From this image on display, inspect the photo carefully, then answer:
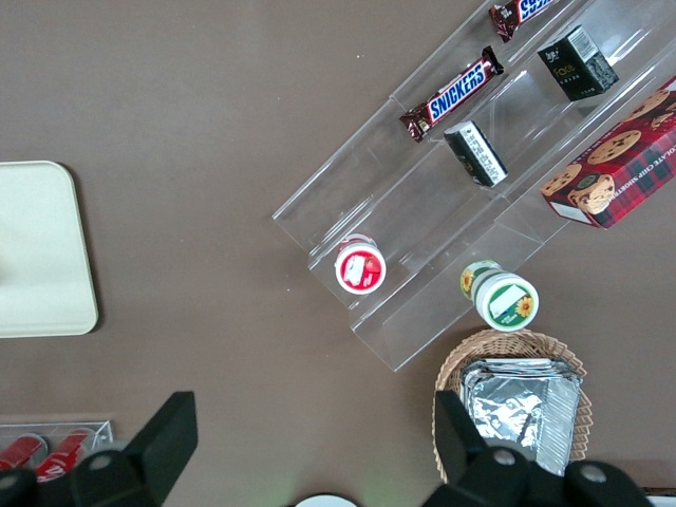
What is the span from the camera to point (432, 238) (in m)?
0.596

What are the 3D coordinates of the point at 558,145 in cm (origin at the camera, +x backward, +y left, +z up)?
(-50.9, -25.8, 12.7)

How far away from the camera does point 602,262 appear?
0.607 meters

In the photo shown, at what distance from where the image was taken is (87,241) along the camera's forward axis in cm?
59.4

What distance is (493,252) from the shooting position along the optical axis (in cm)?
49.8

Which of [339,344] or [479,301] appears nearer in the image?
[479,301]

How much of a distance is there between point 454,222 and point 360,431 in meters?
0.361

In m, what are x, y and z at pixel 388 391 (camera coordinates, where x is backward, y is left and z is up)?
(-0.652, -0.068, -0.219)

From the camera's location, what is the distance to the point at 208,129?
55.9 centimetres

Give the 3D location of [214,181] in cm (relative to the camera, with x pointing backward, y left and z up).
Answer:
(-57.6, 17.8, 9.5)

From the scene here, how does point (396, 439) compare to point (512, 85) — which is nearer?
point (512, 85)

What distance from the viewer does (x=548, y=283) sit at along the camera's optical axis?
2.013 feet

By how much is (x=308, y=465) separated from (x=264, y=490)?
87mm

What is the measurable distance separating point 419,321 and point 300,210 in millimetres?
221

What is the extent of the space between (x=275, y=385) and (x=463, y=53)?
21.25 inches

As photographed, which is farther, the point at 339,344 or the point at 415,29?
the point at 339,344

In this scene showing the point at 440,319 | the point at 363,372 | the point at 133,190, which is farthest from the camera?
the point at 363,372

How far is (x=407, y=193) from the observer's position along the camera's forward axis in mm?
582

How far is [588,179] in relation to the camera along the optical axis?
37.2 cm

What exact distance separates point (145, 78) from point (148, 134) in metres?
0.070

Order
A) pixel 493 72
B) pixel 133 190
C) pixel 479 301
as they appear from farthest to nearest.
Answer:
pixel 133 190, pixel 493 72, pixel 479 301

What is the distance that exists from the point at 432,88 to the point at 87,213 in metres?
0.501

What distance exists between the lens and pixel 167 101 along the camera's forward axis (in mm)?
551
